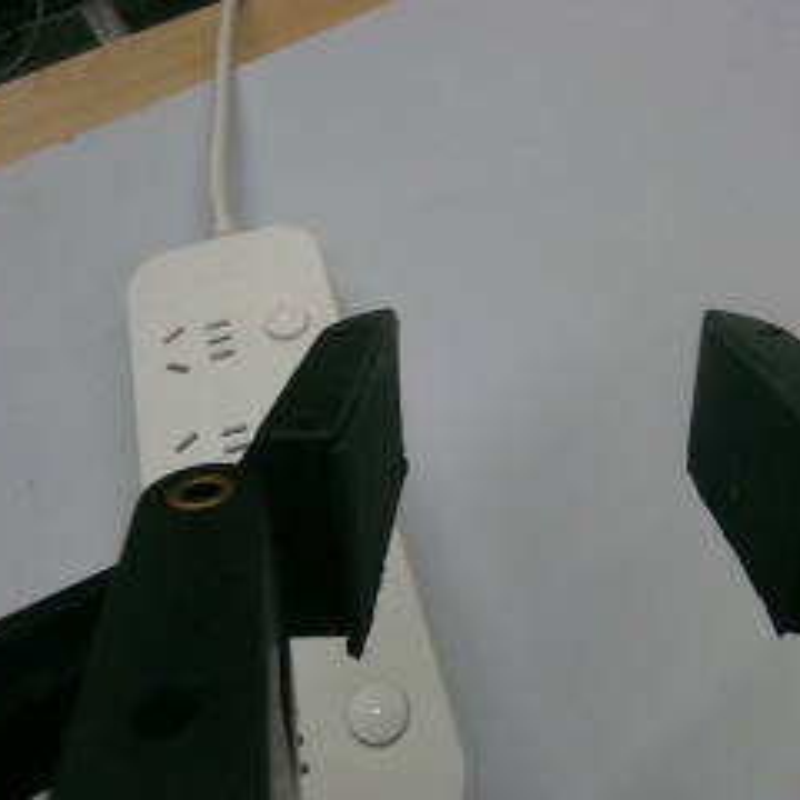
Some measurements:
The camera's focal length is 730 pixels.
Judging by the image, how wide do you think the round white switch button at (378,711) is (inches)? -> It's about 0.5 inches across.
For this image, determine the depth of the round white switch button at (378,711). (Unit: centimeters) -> Maybe 17.2 centimeters.
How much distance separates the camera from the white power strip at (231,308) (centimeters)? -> Depth: 24.2 centimeters.
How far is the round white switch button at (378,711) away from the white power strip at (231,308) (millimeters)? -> roughly 140 millimeters
